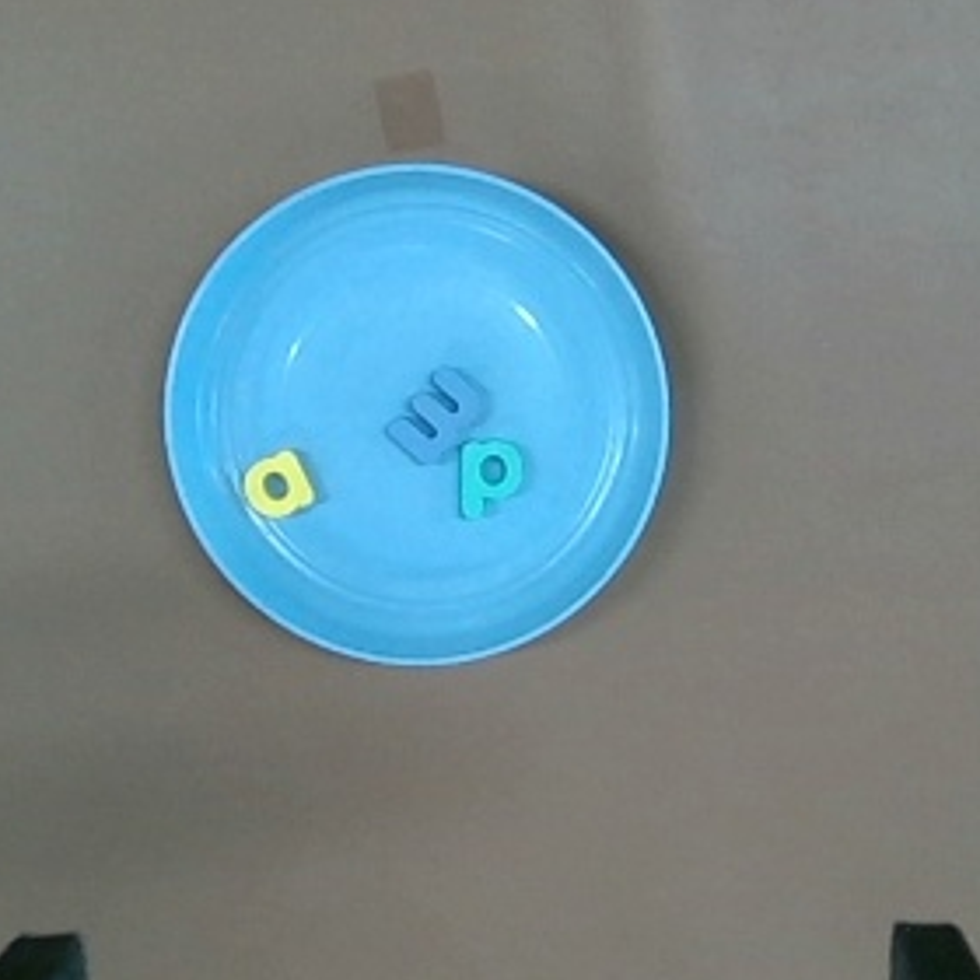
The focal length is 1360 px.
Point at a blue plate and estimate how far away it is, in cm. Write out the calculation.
Pixel: (397, 295)
Edges: (166, 414), (666, 414)
Size in the image = 666 - 166 = 500 px
Physical size ≈ 19.8 cm
Distance from the camera = focal length · physical size / size in the image = 1360 · 19.8 / 500 = 53.9 cm
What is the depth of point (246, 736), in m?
0.57
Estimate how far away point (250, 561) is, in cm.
54.5
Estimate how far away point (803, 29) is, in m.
0.55
